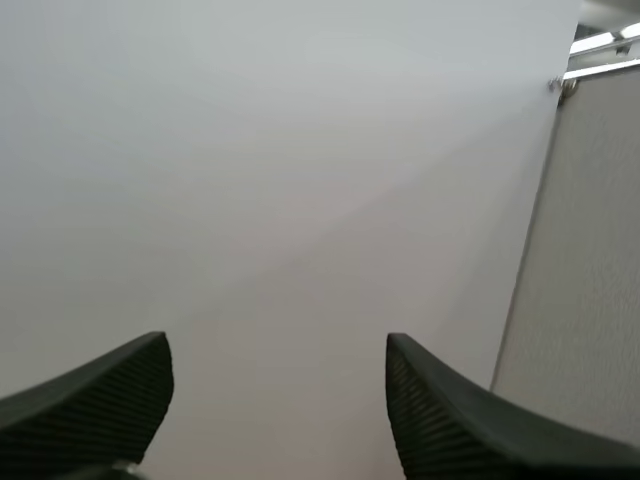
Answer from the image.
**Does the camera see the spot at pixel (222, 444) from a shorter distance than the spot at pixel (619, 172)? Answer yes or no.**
no

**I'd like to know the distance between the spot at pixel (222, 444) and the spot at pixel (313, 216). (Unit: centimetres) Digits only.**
33.5

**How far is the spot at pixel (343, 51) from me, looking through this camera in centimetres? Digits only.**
42.0

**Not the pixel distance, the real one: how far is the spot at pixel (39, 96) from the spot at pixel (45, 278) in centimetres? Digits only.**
19.7

